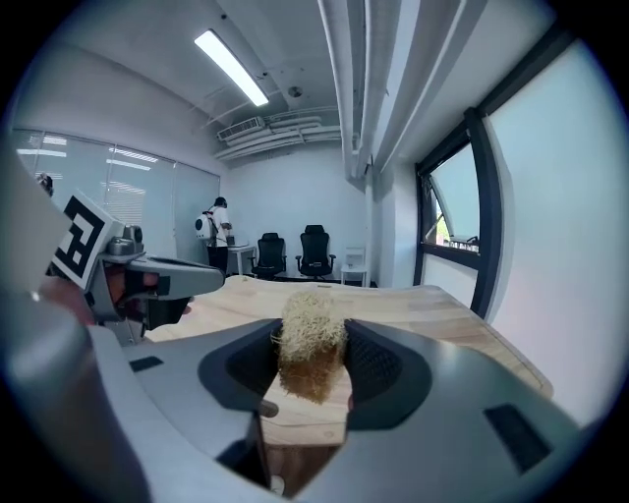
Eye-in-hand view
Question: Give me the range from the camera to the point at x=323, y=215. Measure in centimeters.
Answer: about 268.5cm

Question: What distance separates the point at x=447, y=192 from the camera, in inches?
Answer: about 37.2in

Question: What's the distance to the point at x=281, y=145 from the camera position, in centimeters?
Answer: about 243.7cm

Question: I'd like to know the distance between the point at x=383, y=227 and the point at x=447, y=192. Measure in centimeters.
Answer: about 110.0cm

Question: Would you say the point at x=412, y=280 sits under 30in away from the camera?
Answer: nope

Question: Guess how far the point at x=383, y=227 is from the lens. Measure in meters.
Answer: about 2.027m

